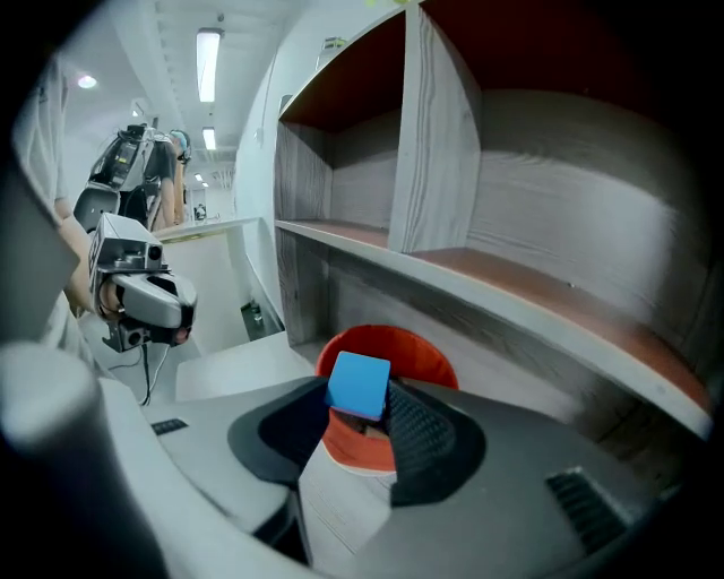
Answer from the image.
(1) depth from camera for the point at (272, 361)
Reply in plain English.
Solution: Looks like 40.0 cm.
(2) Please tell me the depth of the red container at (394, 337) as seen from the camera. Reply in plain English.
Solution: Its depth is about 27.3 cm.
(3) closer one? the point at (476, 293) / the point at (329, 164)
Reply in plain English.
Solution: The point at (476, 293), by the look of it.
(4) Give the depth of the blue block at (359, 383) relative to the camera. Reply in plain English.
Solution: I'd say 9.0 cm.
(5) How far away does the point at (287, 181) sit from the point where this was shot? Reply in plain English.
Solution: It's roughly 29.5 cm from the lens.
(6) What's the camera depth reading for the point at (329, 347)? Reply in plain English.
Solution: The camera is 22.7 cm from the point at (329, 347).
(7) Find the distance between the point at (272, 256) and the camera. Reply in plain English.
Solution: It's 96.8 cm away.
